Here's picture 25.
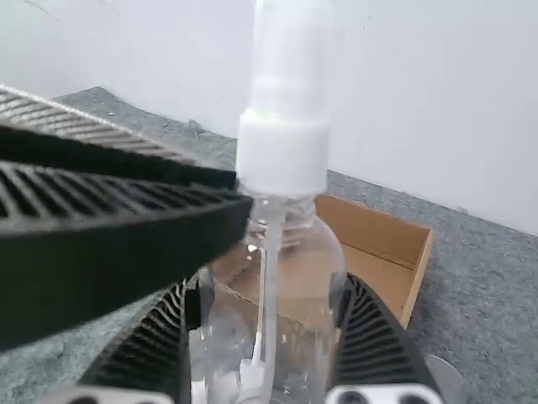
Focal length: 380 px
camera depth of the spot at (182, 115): 62.6 cm
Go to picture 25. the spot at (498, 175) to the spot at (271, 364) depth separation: 32.4 cm
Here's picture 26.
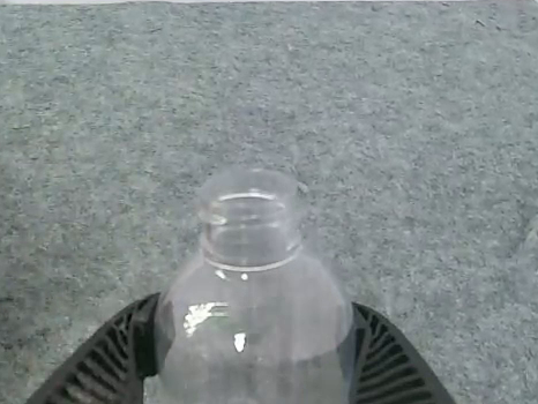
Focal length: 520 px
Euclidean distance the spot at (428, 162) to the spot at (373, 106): 6.6 cm
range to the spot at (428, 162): 39.2 cm
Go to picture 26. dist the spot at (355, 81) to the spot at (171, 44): 15.5 cm
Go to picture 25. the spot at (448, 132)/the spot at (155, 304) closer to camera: The spot at (155, 304)
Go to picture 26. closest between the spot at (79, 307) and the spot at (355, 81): The spot at (79, 307)
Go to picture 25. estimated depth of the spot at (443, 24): 39.0 cm
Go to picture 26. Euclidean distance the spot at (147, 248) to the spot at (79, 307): 5.0 cm
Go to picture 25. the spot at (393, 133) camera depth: 46.5 cm
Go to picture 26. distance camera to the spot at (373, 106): 42.1 cm
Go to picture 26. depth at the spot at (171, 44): 42.8 cm
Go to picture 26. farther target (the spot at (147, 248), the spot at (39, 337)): The spot at (147, 248)
